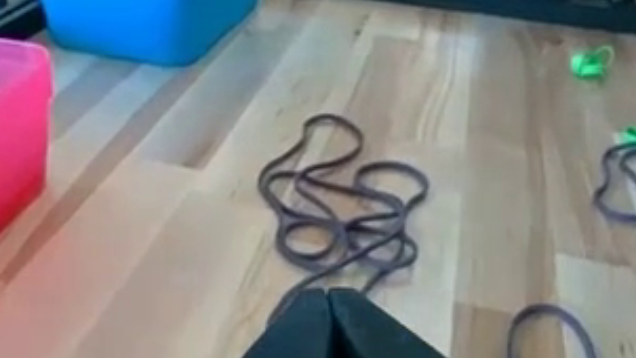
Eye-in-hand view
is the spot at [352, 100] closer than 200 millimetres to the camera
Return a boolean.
False
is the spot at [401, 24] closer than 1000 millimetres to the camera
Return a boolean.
True
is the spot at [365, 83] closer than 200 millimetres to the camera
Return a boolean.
False
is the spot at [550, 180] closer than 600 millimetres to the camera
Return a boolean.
True
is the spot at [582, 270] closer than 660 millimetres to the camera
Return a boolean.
True
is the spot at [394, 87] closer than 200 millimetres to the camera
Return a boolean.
False
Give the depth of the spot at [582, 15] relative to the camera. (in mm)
600 millimetres.
